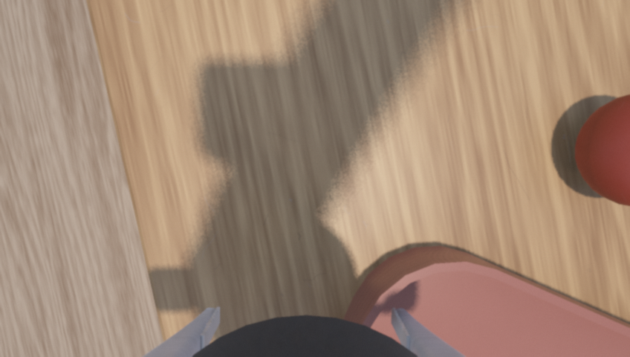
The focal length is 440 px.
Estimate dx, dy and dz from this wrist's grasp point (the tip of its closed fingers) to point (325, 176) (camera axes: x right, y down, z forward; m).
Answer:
(0.008, -0.052, 0.017)

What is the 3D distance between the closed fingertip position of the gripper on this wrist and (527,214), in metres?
0.102

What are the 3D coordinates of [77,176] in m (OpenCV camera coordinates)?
(-0.537, -0.004, 1.006)

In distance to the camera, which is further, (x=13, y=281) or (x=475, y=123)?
(x=13, y=281)

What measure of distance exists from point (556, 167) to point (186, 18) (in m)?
0.164

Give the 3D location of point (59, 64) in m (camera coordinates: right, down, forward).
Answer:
(-0.572, -0.255, 0.993)

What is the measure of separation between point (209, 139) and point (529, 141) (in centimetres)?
13.3

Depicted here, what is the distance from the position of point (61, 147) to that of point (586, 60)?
3.497 ft

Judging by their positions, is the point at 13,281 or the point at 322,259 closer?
the point at 322,259

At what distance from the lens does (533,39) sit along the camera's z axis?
0.184 meters

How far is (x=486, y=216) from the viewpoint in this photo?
0.613 ft

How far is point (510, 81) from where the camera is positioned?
7.26 inches

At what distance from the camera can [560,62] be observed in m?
0.185

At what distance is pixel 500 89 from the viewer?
0.184 meters

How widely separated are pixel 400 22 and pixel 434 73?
2.5cm

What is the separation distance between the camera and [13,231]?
1.006 metres

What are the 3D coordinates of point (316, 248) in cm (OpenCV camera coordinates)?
(0.1, 2.9, 18.4)

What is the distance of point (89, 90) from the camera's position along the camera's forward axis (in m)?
0.998

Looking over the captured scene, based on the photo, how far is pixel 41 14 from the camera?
3.235ft

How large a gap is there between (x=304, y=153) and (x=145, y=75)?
71 millimetres

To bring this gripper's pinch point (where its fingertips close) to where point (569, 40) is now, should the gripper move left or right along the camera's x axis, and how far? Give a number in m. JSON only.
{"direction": "right", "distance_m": 0.109}

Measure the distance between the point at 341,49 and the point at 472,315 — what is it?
123mm

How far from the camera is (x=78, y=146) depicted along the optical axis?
1.003 metres

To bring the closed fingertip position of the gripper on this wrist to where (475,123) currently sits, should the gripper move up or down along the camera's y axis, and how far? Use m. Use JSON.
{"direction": "up", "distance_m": 0.074}

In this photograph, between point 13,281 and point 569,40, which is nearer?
point 569,40
